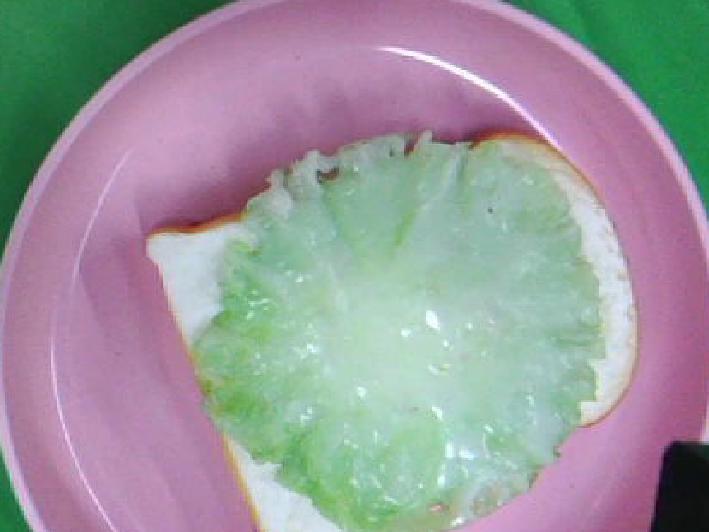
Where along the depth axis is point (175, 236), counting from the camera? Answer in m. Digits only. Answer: 0.230
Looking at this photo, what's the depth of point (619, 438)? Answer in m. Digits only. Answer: 0.271
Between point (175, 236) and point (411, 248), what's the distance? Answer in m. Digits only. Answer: 0.066
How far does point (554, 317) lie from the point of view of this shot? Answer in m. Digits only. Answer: 0.249
